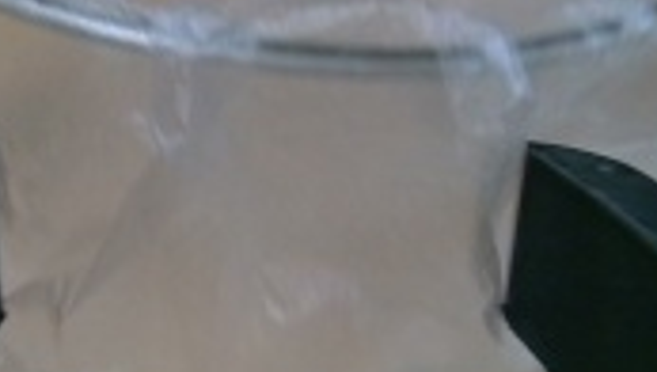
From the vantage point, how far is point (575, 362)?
99 mm

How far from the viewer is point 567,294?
100 millimetres

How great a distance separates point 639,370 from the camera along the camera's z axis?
0.088 m

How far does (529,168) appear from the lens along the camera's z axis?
4.32 inches

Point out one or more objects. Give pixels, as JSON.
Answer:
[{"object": "bag skirt", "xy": [271, 244]}]

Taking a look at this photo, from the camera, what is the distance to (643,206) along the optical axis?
9.2 centimetres
